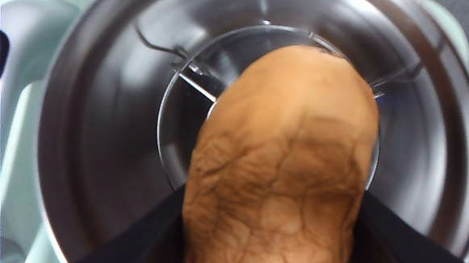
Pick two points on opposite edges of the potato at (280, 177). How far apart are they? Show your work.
Actual span ≈ 4.5 cm
Edges: (191, 158), (363, 196)
Span in the image = √((363 − 191)² + (196 − 158)²) = 176 px
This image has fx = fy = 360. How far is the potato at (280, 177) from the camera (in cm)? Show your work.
Depth = focal length × actual span ÷ span in the image = 360 × 4.5 ÷ 176 = 9.2 cm
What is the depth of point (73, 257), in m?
0.134
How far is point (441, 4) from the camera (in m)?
0.243
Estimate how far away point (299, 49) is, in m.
0.098
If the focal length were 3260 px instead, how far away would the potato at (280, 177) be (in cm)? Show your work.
Depth = focal length × actual span ÷ span in the image = 3260 × 4.5 ÷ 176 = 83.4 cm
